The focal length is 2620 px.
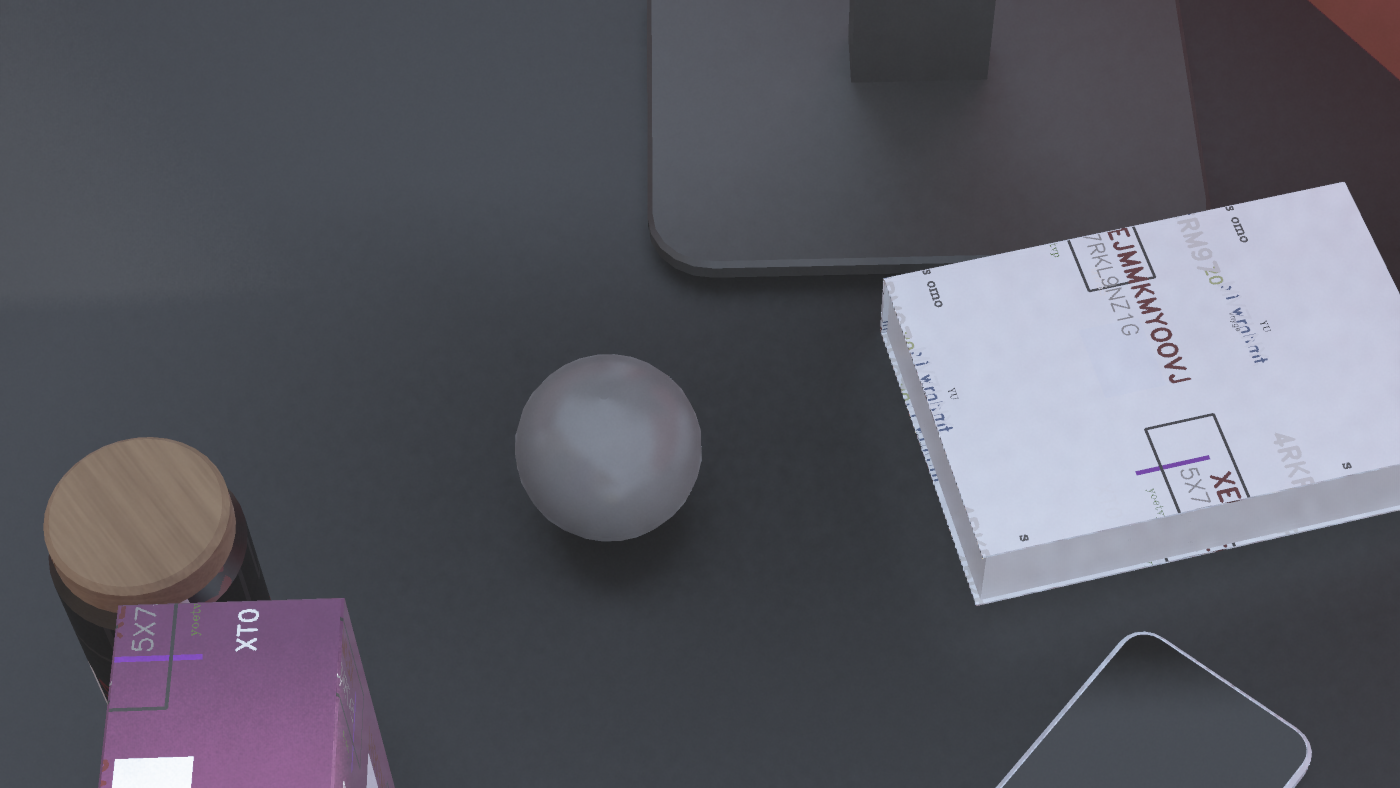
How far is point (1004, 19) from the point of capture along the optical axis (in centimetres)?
107.8

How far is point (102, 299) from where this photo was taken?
1019mm

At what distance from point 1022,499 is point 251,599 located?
27.3 cm

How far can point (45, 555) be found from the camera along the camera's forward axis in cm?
95.5

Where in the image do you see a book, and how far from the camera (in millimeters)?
(1153, 389), 945 millimeters

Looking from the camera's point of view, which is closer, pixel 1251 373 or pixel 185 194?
pixel 1251 373

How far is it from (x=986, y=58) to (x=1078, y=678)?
0.881 ft

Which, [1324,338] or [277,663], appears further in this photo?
[1324,338]

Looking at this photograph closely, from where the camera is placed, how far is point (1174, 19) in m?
1.077

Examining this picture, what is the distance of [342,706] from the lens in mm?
735

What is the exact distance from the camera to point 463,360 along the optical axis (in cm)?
100.0

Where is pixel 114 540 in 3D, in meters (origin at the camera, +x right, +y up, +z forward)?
(-0.177, -0.044, 0.792)

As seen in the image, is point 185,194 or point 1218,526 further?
point 185,194

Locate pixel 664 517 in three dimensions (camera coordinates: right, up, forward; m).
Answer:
(-0.013, -0.044, 0.927)

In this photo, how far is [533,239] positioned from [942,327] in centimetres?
17.3

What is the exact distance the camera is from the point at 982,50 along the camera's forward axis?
1.046m

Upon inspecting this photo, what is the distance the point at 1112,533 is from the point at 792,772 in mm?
140

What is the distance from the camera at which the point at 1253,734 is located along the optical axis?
897mm
